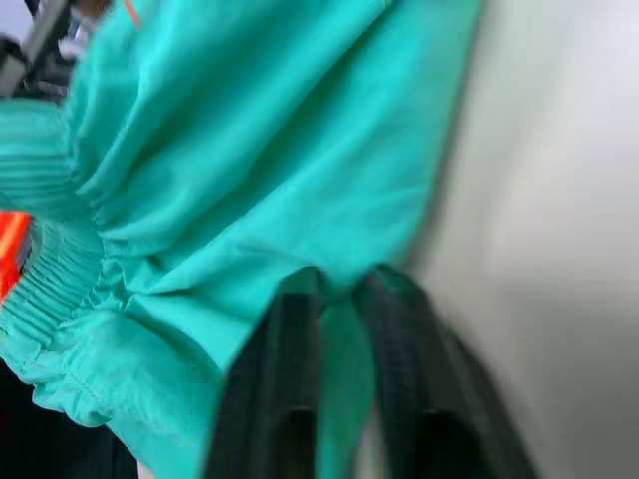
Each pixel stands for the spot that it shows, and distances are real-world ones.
dist point (165, 100) to point (155, 316)? Roughly is fine.
Around 7 centimeters.
For the log: distance between point (99, 328) and point (185, 309)? Roughly is fine.
Around 3 centimeters.
I want to know how far point (433, 325) is from the camera. Roughly is fine.
Around 7 centimeters.
